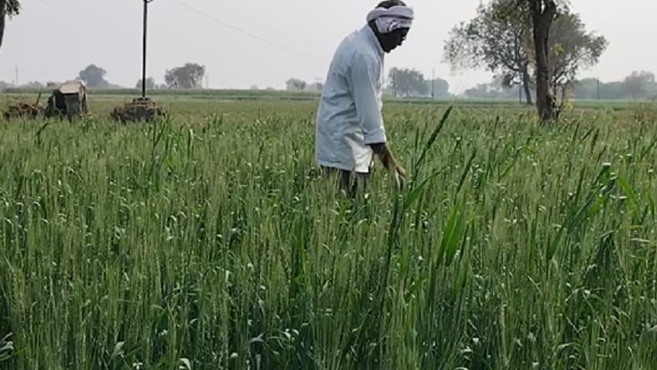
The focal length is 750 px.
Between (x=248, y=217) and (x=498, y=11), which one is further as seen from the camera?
(x=498, y=11)

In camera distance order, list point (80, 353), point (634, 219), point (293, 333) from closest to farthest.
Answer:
1. point (80, 353)
2. point (293, 333)
3. point (634, 219)

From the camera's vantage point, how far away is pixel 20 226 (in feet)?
11.3

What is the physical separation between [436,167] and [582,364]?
7.94 feet

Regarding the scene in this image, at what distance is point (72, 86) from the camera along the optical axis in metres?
18.1

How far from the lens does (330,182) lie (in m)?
3.68

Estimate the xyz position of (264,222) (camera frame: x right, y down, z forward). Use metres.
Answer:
(-0.26, 0.15, 2.94)

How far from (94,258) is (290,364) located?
958 mm

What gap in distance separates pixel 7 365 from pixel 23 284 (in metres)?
0.30

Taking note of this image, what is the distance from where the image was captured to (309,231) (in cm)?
329

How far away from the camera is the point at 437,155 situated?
18.6ft

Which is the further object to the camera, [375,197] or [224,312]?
[375,197]

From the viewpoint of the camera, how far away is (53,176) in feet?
14.3

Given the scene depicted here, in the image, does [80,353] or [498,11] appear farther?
[498,11]

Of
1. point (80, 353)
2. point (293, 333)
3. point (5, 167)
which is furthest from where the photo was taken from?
point (5, 167)

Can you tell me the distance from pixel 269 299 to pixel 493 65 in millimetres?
75226

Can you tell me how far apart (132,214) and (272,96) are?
246 feet

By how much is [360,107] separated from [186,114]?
1313 centimetres

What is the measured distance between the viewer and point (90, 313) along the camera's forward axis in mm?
2086

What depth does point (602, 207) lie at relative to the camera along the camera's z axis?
10.9 feet

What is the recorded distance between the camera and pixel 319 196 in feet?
11.8

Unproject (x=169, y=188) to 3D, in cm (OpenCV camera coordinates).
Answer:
(-89, 2, 415)

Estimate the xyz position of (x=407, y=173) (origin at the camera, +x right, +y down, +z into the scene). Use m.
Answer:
(0.50, -0.07, 4.84)
